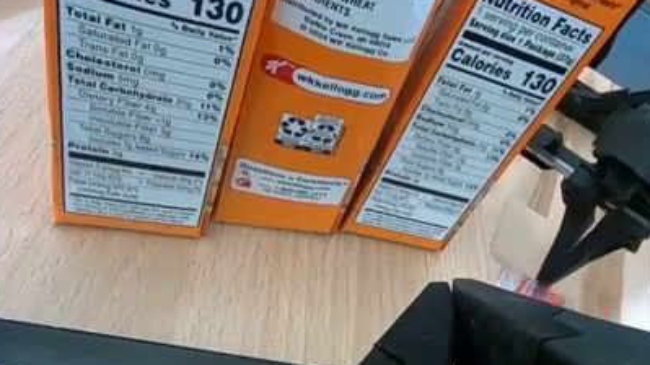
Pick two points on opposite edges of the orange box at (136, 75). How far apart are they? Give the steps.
Actual size ≈ 4.5 cm
Edges: (48, 75), (246, 75)
Apparent size = 246 - 48 = 198 px
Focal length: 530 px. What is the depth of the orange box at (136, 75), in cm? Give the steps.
Distance = focal length * actual size / apparent size = 530 * 4.5 / 198 = 12.0 cm
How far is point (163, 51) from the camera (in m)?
0.12
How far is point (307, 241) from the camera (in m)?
0.19
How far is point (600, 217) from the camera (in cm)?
41.2
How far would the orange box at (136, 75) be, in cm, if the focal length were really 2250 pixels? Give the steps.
Distance = focal length * actual size / apparent size = 2250 * 4.5 / 198 = 51.1 cm
